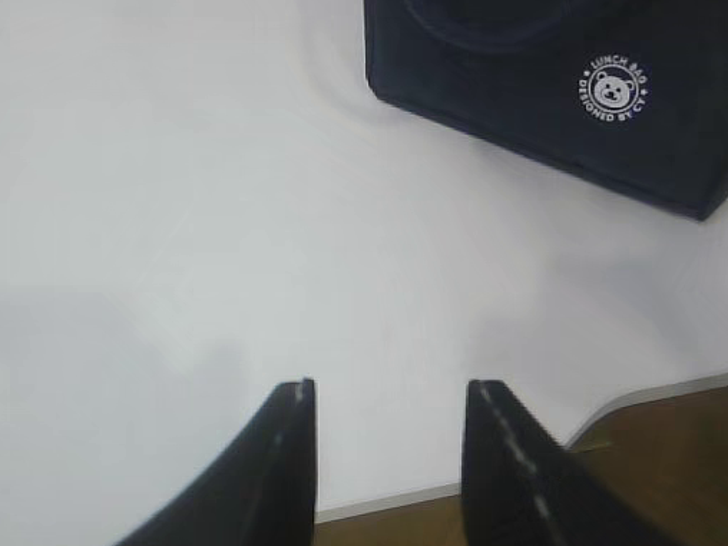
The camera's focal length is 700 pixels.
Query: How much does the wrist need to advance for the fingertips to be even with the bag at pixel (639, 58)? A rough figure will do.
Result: 243mm.
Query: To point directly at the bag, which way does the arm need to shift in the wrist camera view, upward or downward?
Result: Up.
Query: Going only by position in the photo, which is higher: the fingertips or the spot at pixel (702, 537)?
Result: The fingertips.
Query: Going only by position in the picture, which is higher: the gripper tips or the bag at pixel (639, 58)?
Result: The bag at pixel (639, 58).
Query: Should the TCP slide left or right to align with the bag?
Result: Right.
